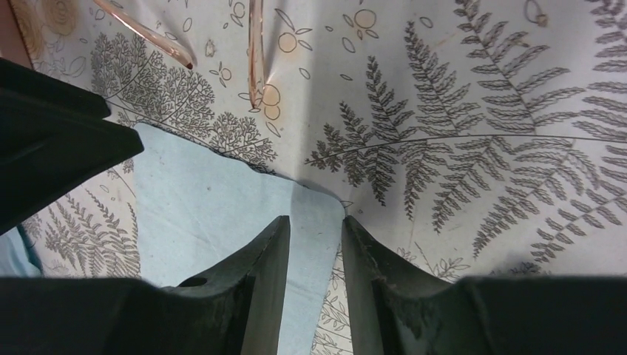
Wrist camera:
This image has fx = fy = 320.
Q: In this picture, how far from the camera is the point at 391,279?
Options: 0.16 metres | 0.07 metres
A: 0.07 metres
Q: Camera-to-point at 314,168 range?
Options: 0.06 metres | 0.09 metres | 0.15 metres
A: 0.15 metres
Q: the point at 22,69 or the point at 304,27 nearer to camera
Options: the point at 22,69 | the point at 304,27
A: the point at 304,27
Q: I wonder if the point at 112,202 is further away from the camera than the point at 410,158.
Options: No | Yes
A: Yes
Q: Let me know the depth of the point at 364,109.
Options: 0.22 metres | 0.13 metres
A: 0.13 metres
